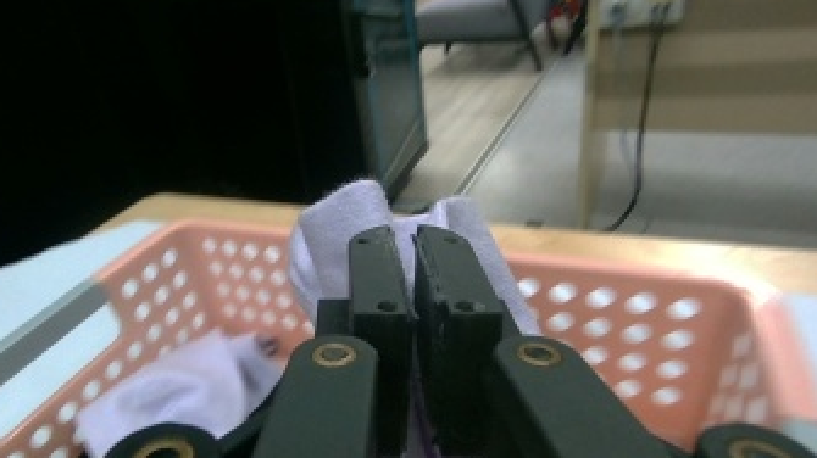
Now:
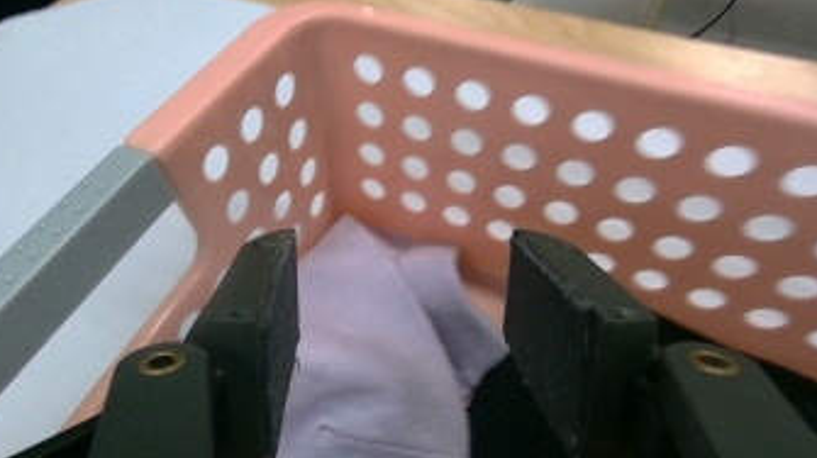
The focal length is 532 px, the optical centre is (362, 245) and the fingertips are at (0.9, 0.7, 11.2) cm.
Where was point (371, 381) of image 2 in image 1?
[193, 385]
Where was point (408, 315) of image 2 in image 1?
[224, 360]
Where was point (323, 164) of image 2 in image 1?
[199, 297]
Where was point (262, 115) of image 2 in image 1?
[156, 267]
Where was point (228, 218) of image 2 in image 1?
[137, 316]
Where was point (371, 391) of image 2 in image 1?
[192, 388]
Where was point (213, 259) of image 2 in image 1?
[127, 337]
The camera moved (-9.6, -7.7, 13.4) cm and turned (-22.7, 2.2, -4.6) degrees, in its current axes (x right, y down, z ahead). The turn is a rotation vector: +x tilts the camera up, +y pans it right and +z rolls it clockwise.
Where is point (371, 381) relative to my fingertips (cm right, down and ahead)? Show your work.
Same point in image 1: (193, 385)
Lens distortion: small
With the camera's turn undone = (193, 385) rotated by (22.7, -2.2, 4.6) degrees = (171, 156)
Parallax in y = 156 - 381 = -225 px
Pixels from centre = 156 - 245 = -89 px
Depth = (focal length × move down - pixels from centre × move ahead) / parallax = (532 × (-7.7) - (-89) × 13.4) / (-225) = (-4096.4 - (-1192.6)) / (-225) = -2903.8 / (-225) = 12.9 cm
Right of the camera = (x - centre x) × depth / focal length = (371 - 362) × 12.9 / 532 = 0.2 cm
Down from the camera = (y - centre y) × depth / focal length = (381 - 245) × 12.9 / 532 = 3.3 cm
From the fingertips = (right, down, depth) - fingertips = (0.2, 3.3, 12.9) - (0.9, 0.7, 11.2) = (-0.7, 2.6, 1.7) cm
Would the fingertips close on that exact spot? no
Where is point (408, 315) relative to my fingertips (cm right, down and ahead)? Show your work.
Same point in image 1: (224, 360)
Lens distortion: small
With the camera's turn undone = (224, 360) rotated by (22.7, -2.2, 4.6) degrees = (202, 134)
Parallax in x = 202 - 408 = -206 px
Pixels from centre = 202 - 362 = -160 px
Depth = (focal length × move right - pixels from centre × move ahead) / parallax = (532 × (-9.6) - (-160) × 13.4) / (-206) = (-5107.2 - (-2144)) / (-206) = -2963.2 / (-206) = 14.4 cm
Right of the camera = (x - centre x) × depth / focal length = (408 - 362) × 14.4 / 532 = 1.2 cm
Down from the camera = (y - centre y) × depth / focal length = (315 - 245) × 14.4 / 532 = 1.9 cm
From the fingertips = (right, down, depth) - fingertips = (1.2, 1.9, 14.4) - (0.9, 0.7, 11.2) = (0.3, 1.2, 3.2) cm
Would the fingertips close on that exact spot? no
